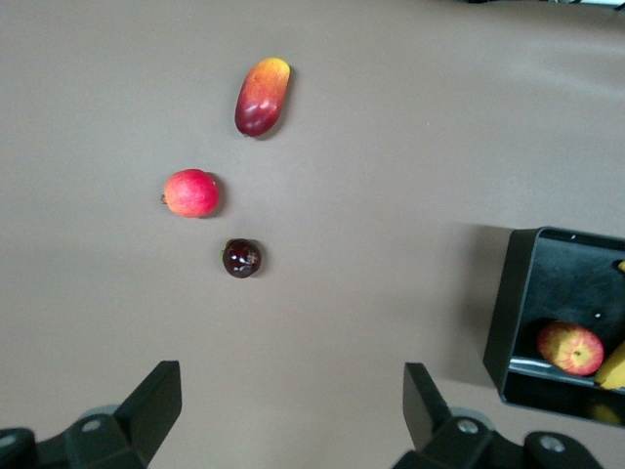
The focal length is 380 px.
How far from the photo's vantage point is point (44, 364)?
0.68 metres

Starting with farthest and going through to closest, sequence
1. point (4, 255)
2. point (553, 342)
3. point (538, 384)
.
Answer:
1. point (4, 255)
2. point (538, 384)
3. point (553, 342)

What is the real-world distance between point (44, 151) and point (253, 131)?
38.0 centimetres

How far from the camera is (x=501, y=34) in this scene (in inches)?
21.70

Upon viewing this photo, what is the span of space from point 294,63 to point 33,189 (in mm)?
497

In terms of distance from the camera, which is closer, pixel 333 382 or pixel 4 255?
pixel 333 382

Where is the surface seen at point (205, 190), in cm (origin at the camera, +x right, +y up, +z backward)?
(-16.5, 7.3, -56.5)

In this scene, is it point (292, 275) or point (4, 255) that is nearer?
point (292, 275)

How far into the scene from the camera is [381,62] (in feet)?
1.88

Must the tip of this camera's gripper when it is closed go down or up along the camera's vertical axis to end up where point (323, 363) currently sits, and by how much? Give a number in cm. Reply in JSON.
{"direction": "down", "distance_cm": 14.5}

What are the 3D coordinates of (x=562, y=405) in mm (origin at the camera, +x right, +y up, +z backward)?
(342, -231, -520)

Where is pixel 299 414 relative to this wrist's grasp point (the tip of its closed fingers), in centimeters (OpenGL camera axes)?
(-1.7, -23.5, -47.3)

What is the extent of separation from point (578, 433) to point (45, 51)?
3.503 feet

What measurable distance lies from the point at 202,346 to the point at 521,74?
66.1 centimetres

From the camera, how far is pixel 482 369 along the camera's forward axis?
0.60 metres

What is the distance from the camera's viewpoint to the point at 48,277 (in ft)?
2.17

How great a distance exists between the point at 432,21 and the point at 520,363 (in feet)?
1.78

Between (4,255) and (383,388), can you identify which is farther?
(4,255)

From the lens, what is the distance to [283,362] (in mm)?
633

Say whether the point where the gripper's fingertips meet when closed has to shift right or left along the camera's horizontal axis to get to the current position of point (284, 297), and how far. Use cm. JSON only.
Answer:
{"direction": "left", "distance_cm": 4.1}

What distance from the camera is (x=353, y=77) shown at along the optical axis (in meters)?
0.58

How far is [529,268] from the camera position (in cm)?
48.0

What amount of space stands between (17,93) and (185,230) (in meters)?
0.37

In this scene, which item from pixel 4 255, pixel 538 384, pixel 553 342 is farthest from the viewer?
pixel 4 255

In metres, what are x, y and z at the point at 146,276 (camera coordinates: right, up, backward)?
(-0.288, -0.064, -0.644)

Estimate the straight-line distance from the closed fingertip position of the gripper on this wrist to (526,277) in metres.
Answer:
0.42

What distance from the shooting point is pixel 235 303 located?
2.075 ft
